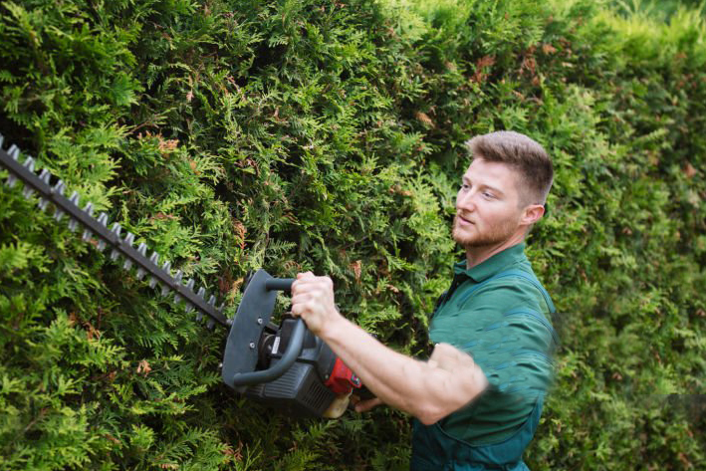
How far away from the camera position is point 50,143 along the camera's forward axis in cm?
198

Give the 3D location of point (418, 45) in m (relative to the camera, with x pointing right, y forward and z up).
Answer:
(0.30, 3.31, 0.88)

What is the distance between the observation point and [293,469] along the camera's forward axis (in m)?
2.61

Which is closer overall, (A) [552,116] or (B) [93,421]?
(B) [93,421]

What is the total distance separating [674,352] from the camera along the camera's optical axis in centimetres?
493

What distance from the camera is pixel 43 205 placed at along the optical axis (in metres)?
1.93

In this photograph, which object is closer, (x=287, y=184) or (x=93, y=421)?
(x=93, y=421)

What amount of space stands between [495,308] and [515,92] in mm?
1915

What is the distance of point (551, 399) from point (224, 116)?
2.43 metres

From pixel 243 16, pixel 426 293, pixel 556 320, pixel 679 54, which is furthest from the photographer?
pixel 679 54

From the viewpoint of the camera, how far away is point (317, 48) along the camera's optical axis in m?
2.73

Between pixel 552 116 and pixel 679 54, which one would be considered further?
pixel 679 54

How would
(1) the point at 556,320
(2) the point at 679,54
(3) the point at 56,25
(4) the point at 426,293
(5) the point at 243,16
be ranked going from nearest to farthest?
1. (3) the point at 56,25
2. (5) the point at 243,16
3. (4) the point at 426,293
4. (1) the point at 556,320
5. (2) the point at 679,54

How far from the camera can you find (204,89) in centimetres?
242

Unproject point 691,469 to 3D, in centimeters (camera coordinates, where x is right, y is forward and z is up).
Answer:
(234, 505, -162)

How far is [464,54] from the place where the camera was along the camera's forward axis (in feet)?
11.7

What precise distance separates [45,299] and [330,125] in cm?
128

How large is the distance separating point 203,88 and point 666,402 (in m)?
3.87

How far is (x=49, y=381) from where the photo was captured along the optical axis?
198 centimetres

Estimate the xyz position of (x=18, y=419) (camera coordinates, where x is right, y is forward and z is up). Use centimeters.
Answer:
(-91, 188, -50)

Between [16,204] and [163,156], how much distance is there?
504 mm

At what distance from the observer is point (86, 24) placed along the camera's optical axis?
1.98 metres

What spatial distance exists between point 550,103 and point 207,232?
225 cm
